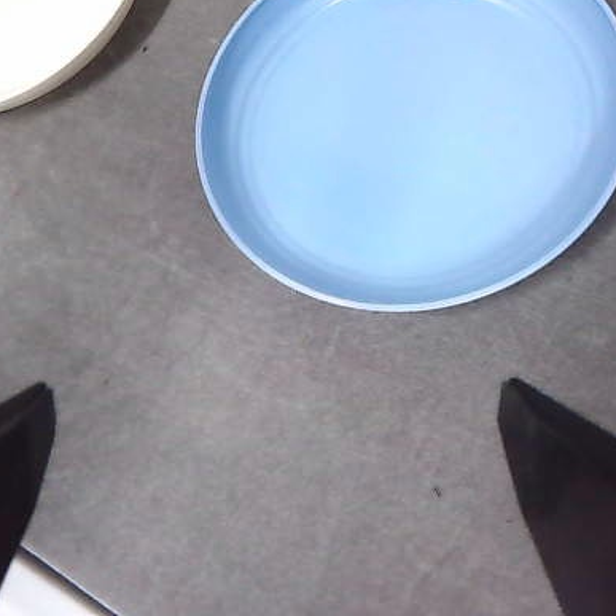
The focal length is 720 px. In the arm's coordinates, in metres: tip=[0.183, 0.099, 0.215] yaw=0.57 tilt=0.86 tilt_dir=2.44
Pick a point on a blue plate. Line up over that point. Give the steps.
Blue plate: pixel (417, 110)
Spot straight below the gripper: (427, 502)
Gap right in the picture ≈ 0.011 m
Gap up in the picture ≈ 0.178 m
Picture right, in the arm's axes = (cos(yaw), sin(yaw)) = (cos(0.57), sin(0.57)) = (0.842, 0.540)
Picture up, in the arm's axes = (-sin(yaw), cos(yaw)) = (-0.540, 0.842)
Move = gap right × picture right + gap up × picture up = 0.011 × (0.842, 0.540) + 0.178 × (-0.540, 0.842) = (-0.087, 0.156) m
Goal = tip + move = (0.183, 0.099) + (-0.087, 0.156) = (0.096, 0.255) m
Length of the move = √((-0.087)² + 0.156²) = 0.179 m
Already lined up (within 0.02 m)? 0.179 ≥ 0.02, so no
